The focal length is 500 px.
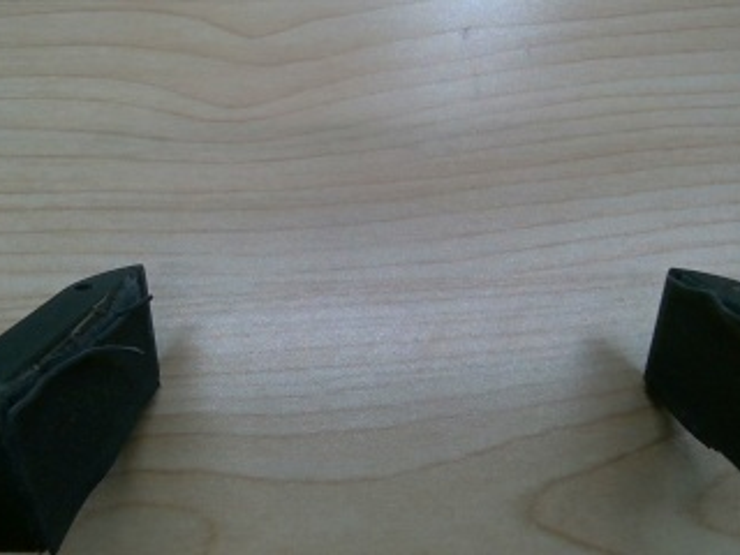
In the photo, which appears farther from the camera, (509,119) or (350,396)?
(509,119)

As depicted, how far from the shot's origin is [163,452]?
0.108m

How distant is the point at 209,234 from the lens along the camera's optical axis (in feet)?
0.434

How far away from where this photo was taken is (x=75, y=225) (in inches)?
5.23

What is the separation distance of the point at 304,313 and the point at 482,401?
0.047 meters

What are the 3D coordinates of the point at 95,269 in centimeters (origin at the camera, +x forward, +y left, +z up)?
(12.6, 7.1, 0.2)

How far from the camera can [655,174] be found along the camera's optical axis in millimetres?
142

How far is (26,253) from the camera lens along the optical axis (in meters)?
0.129

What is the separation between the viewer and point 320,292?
12.6cm

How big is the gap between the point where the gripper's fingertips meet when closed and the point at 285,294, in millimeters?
29

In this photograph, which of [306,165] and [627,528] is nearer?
[627,528]

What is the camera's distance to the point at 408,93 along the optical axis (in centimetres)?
15.3

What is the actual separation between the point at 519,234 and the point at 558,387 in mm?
40

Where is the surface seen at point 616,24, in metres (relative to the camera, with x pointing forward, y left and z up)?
(0.166, -0.080, 0.082)

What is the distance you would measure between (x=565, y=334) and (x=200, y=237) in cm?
9.6

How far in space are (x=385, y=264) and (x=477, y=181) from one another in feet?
0.120

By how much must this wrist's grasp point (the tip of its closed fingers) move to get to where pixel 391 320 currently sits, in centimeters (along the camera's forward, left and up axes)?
(1.0, 0.0, -0.3)

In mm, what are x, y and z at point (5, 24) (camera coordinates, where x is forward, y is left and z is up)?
(164, 124, 86)

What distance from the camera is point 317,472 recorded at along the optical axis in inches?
4.29

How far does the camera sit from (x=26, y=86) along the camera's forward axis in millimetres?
153

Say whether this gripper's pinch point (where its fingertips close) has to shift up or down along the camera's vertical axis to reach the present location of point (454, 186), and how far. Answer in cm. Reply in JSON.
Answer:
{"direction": "up", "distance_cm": 3.3}

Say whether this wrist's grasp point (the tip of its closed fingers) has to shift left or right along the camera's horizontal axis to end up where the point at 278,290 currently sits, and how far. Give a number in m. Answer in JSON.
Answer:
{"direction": "left", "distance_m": 0.028}

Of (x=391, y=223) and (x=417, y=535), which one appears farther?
(x=391, y=223)

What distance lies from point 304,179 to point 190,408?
0.221 feet
